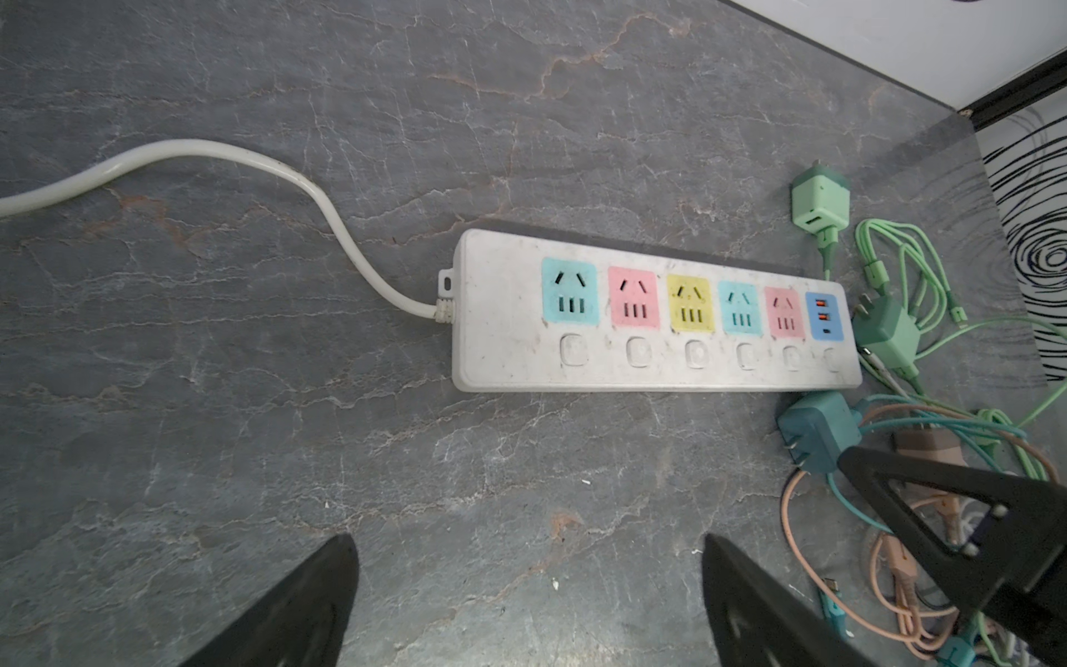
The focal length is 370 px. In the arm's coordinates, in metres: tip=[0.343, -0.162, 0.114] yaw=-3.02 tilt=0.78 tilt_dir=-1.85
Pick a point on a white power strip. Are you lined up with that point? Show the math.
White power strip: at (572, 318)
Spot straight below the gripper: (455, 488)
Gap right in the picture: about 0.054 m
Gap up in the picture: about 0.083 m
Picture right, in the arm's axes = (cos(yaw), sin(yaw)) = (cos(-3.02), sin(-3.02)) = (-0.993, -0.121)
Picture up, in the arm's axes = (-sin(yaw), cos(yaw)) = (0.121, -0.993)
Move = gap right * picture right + gap up * picture up = 0.054 * (-0.993, -0.121) + 0.083 * (0.121, -0.993) = (-0.044, -0.089) m
New position = tip + move = (0.343, -0.162) + (-0.044, -0.089) = (0.299, -0.251) m
Length of the move = sqrt((-0.044)^2 + (-0.089)^2) = 0.099 m
Lined up (within 0.02 m)? 0.099 >= 0.02, so no
